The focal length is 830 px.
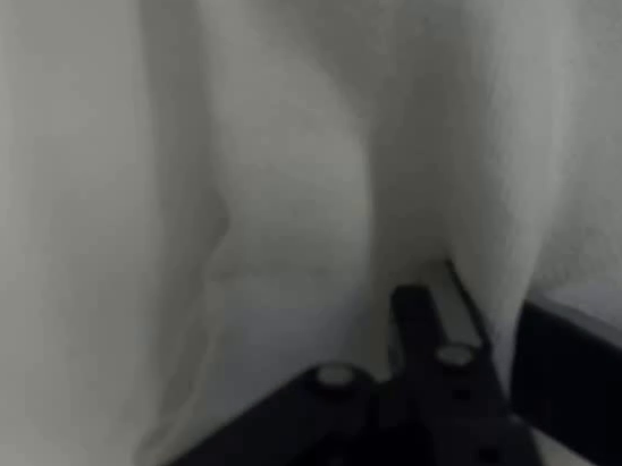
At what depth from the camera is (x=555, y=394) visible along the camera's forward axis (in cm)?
12.7

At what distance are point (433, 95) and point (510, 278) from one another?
0.120ft

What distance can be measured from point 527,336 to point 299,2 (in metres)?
0.074

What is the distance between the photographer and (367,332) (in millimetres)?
167

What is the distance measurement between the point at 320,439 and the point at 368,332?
0.200 ft

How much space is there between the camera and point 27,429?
0.209 meters

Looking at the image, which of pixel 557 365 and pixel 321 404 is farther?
pixel 557 365

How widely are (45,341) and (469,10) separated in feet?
0.407

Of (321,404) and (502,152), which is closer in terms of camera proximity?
(321,404)

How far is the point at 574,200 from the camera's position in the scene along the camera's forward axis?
6.01 inches

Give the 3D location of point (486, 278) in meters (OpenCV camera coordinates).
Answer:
(0.033, 0.008, 0.154)

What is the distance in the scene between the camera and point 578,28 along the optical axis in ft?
0.485

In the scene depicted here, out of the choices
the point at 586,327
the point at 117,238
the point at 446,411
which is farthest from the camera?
the point at 117,238

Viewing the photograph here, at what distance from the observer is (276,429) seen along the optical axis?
4.27 inches

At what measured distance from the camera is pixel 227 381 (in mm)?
170

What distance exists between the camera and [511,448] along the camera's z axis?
9.9cm

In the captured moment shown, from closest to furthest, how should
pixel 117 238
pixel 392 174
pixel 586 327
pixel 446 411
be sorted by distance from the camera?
1. pixel 446 411
2. pixel 586 327
3. pixel 392 174
4. pixel 117 238

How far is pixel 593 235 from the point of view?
15.4cm

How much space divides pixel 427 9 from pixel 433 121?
0.020 metres

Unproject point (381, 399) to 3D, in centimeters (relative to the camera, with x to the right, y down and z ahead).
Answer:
(1.0, 2.4, 12.1)

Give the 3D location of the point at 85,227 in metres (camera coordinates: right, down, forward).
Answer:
(-0.050, -0.001, 0.186)

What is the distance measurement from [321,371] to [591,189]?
0.065m

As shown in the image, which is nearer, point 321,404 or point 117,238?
point 321,404
